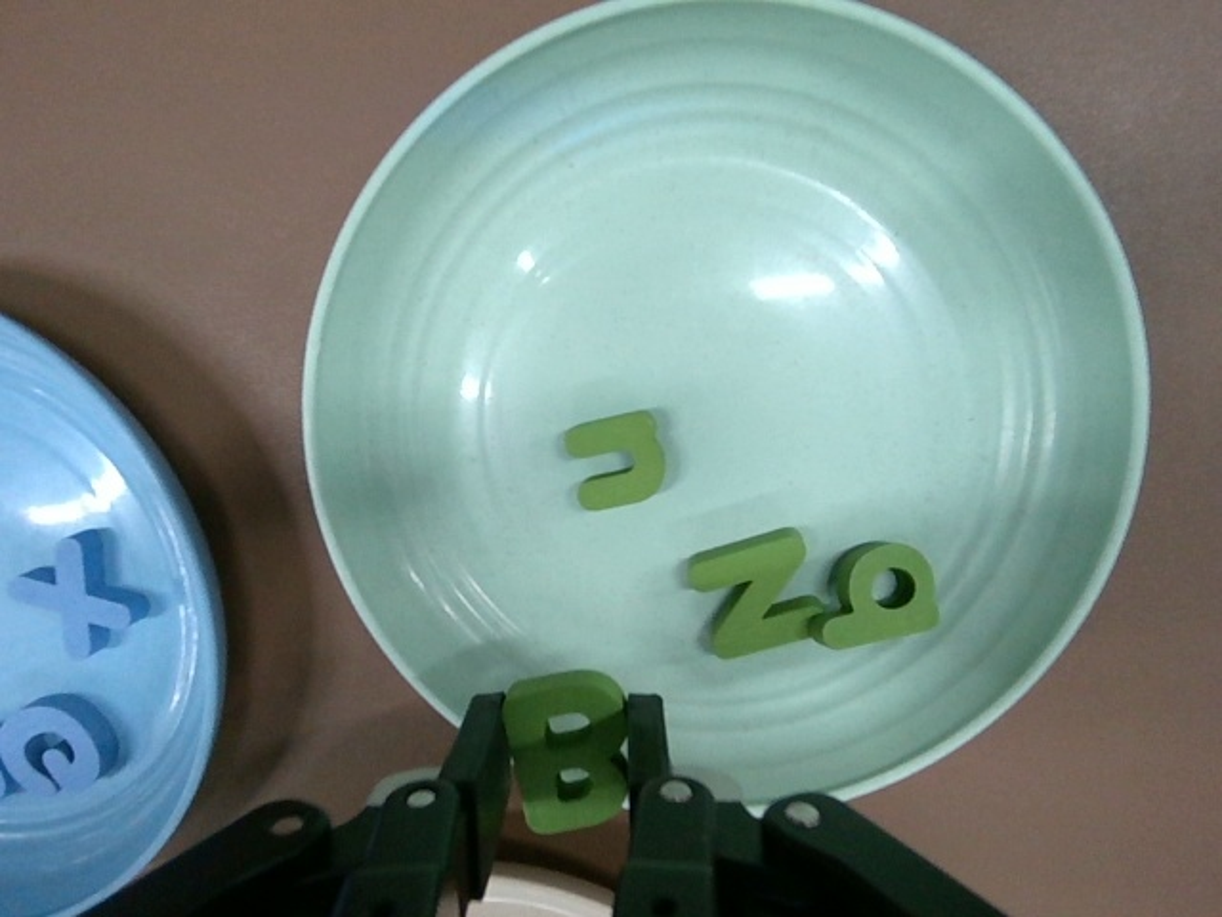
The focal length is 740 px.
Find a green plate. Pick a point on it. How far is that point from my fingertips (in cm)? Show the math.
Where the fingertips would meet: pixel (566, 730), depth: about 16.4 cm
Green plate: pixel (993, 287), depth: about 17.8 cm
Forward = object depth - fingertip depth = 17.8 - 16.4 = 1.4 cm
Right of the fingertips: about 10.3 cm
Down from the fingertips: about -10.2 cm
Straight-line distance = sqrt(forward^2 + right^2 + down^2) = sqrt(1.4^2 + 10.3^2 + (-10.2)^2) = 14.6 cm
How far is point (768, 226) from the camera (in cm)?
18.6
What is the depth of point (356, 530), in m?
0.19
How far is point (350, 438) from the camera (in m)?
0.19
